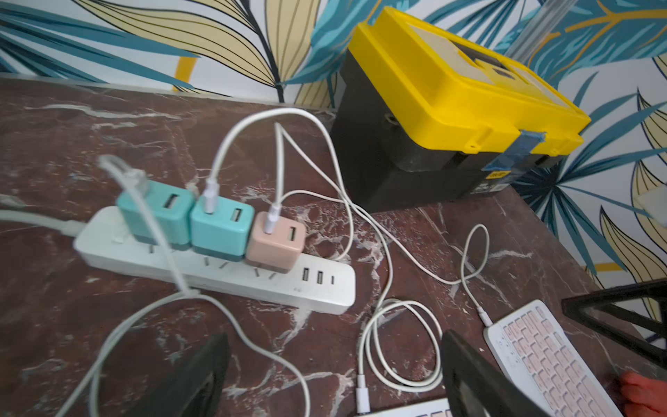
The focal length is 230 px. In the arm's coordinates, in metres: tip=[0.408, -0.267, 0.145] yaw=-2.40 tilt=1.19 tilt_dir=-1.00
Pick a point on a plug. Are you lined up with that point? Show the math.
Plug: pixel (274, 251)
Spot straight below the gripper: (271, 376)
Gap right in the picture ≈ -0.021 m
Gap up in the picture ≈ 0.069 m
Picture right, in the arm's axes = (cos(yaw), sin(yaw)) = (cos(-2.40), sin(-2.40)) = (-0.737, -0.675)
Picture up, in the arm's axes = (-sin(yaw), cos(yaw)) = (0.675, -0.737)
Move = gap right * picture right + gap up * picture up = -0.021 * (-0.737, -0.675) + 0.069 * (0.675, -0.737) = (0.062, -0.037) m
Goal = tip + move = (0.408, -0.267) + (0.062, -0.037) = (0.470, -0.304) m
Length of the move = sqrt(0.062^2 + (-0.037)^2) = 0.072 m
Lined up (within 0.02 m)? 0.072 >= 0.02, so no
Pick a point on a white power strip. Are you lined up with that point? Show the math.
White power strip: pixel (318, 287)
Spot straight below the gripper: (271, 376)
Gap right in the picture ≈ 0.028 m
Gap up in the picture ≈ 0.062 m
Picture right, in the arm's axes = (cos(yaw), sin(yaw)) = (cos(-2.40), sin(-2.40)) = (-0.737, -0.675)
Picture up, in the arm's axes = (-sin(yaw), cos(yaw)) = (0.675, -0.737)
Move = gap right * picture right + gap up * picture up = 0.028 * (-0.737, -0.675) + 0.062 * (0.675, -0.737) = (0.021, -0.065) m
Goal = tip + move = (0.408, -0.267) + (0.021, -0.065) = (0.429, -0.332) m
Length of the move = sqrt(0.021^2 + (-0.065)^2) = 0.068 m
Lined up (within 0.02 m)? 0.068 >= 0.02, so no
